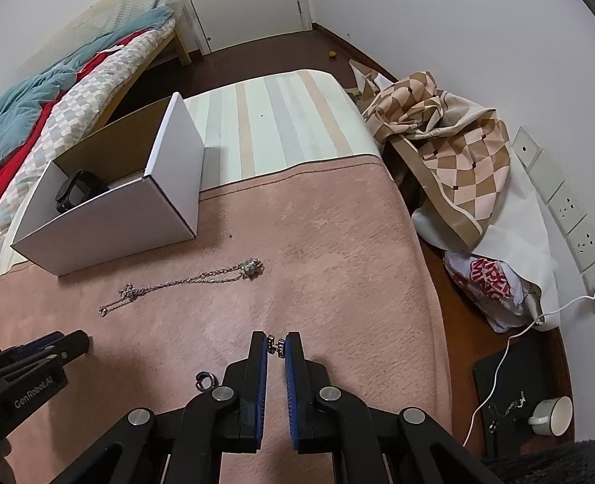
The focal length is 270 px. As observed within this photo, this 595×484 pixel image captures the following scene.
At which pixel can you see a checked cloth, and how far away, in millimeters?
[454,147], 537 millimeters

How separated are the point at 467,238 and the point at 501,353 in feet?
0.95

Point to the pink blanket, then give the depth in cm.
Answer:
(321, 257), 17.4 cm

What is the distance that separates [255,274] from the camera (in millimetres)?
173

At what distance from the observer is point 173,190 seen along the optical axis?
0.17 m

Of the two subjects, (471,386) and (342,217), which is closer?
(342,217)

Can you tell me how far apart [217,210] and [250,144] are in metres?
0.08

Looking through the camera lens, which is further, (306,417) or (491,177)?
(491,177)

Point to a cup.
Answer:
(551, 417)

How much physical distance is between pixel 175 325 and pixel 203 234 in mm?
72

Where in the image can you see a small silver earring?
(276, 347)

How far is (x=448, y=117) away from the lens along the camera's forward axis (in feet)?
1.81

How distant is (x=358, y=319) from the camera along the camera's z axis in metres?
0.15

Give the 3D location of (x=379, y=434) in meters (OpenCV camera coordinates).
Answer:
(0.025, 0.053, 0.060)

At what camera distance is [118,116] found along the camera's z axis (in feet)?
4.53

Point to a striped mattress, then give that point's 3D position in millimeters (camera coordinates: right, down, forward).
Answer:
[277,116], at (-18, -132, 264)

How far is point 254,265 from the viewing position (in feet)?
0.56

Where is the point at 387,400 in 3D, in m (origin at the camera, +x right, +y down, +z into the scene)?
(0.051, 0.083, 0.123)

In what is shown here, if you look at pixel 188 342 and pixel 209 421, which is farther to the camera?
pixel 188 342

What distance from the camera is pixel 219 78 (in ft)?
4.55

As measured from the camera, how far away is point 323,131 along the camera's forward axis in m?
0.24

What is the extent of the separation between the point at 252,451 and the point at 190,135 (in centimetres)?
23.6
